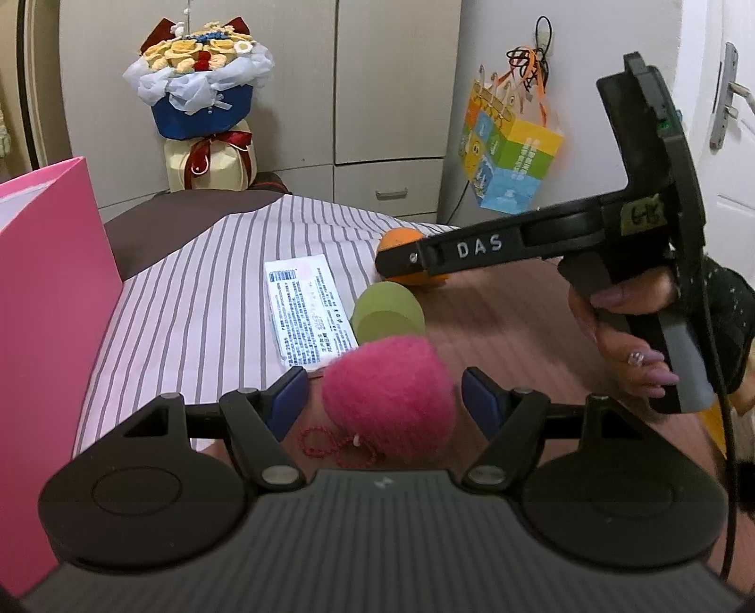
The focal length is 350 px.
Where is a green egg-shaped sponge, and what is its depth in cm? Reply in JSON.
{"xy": [386, 309], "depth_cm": 18.2}
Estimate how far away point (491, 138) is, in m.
0.610
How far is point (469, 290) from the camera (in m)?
0.258
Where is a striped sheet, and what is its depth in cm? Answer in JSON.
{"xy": [189, 328], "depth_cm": 19.9}
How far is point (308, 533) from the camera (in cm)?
4.6
